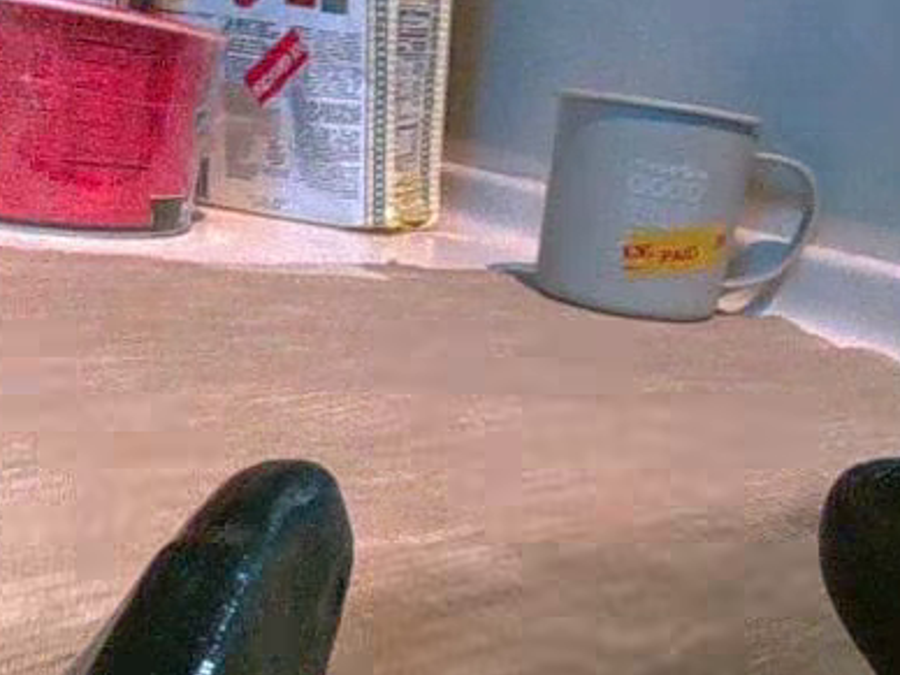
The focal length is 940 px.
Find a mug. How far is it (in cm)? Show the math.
Location: (648, 182)
Edge pixels: (665, 318), (695, 108)
Apparent size = √((695 - 665)² + (318 - 108)²) = 212 px
Physical size ≈ 7.9 cm
Depth = focal length × physical size / apparent size = 940 × 7.9 / 212 = 35.0 cm
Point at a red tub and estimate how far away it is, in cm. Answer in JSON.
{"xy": [49, 105], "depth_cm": 35.3}
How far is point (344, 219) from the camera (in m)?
0.498
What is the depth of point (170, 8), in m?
0.480
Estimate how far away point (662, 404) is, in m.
0.256
